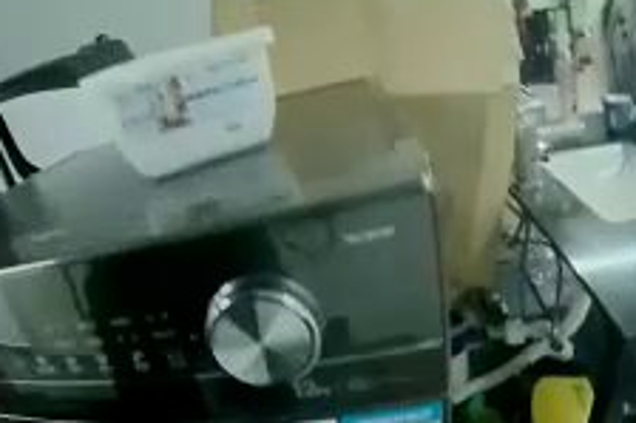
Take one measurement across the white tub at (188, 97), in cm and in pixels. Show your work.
True span: about 13.8 cm
Edge pixels: (113, 130), (270, 81)
Span in pixels = sqrt((270 - 113)^2 + (130 - 81)^2) = 164 px
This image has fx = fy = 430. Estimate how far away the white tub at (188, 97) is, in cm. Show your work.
Distance = focal length * true span / span in pixels = 430 * 13.8 / 164 = 36.2 cm
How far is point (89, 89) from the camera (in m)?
0.320
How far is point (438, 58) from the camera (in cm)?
66.6
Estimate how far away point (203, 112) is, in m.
0.344
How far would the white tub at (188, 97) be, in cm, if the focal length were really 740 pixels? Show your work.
Distance = focal length * true span / span in pixels = 740 * 13.8 / 164 = 62.3 cm
